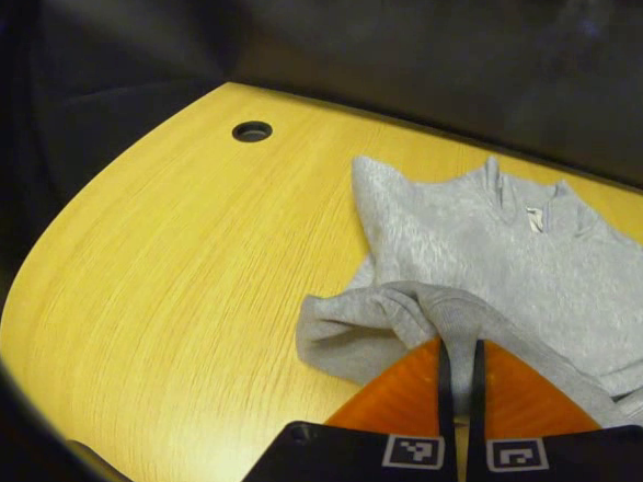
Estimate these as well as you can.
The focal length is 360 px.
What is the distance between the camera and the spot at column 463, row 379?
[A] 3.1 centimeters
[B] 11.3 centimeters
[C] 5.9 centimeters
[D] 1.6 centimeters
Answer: [B]
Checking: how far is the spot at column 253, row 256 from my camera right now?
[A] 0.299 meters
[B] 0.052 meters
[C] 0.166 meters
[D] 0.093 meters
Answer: [A]
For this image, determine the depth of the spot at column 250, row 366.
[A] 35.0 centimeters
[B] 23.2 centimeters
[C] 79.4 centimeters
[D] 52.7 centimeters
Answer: [B]
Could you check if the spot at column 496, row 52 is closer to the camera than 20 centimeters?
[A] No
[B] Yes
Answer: [A]
